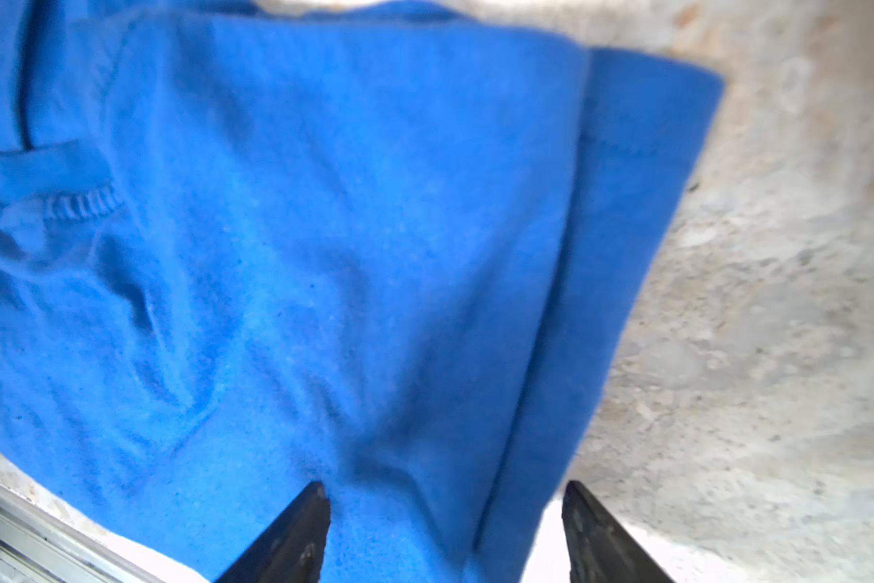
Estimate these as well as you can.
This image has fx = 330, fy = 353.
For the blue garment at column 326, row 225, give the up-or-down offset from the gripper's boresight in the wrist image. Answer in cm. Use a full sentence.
The TCP, moving up or down in the tool frame to center on the blue garment at column 326, row 225, needs to go 6.8 cm up.
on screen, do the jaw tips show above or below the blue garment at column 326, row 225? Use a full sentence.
In the picture, the jaw tips are below the blue garment at column 326, row 225.
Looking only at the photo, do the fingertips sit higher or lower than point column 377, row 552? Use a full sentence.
In the photo, the fingertips appear higher than point column 377, row 552.
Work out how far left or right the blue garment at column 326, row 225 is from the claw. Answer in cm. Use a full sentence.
Centering the tool tip on the blue garment at column 326, row 225 calls for a sideways translation of 2.8 cm left.
